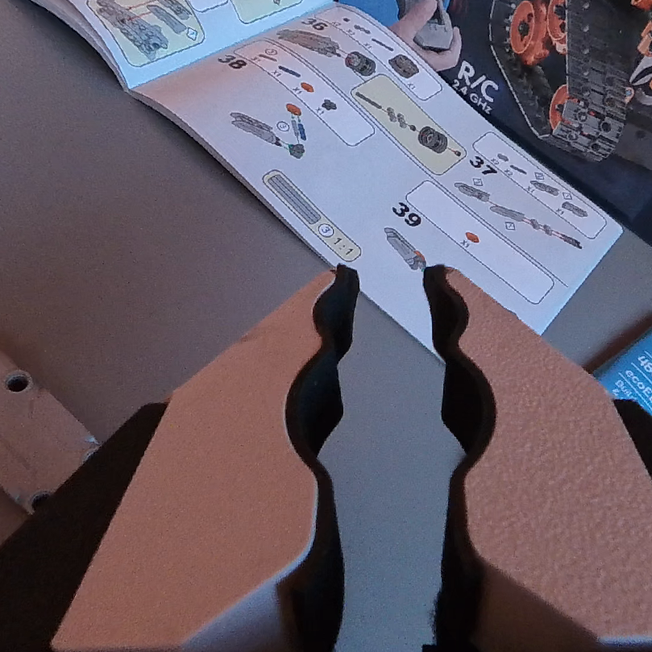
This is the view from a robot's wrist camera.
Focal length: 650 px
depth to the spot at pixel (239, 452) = 0.088 m.
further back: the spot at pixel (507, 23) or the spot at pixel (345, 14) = The spot at pixel (345, 14).
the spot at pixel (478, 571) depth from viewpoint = 0.069 m.
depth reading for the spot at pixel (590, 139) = 0.273 m.
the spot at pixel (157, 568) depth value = 0.074 m.
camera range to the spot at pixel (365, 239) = 0.253 m.
